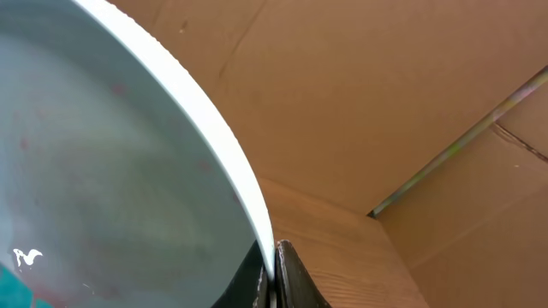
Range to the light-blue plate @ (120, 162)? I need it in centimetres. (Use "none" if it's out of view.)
The light-blue plate @ (120, 162) sits about 13.0 cm away.
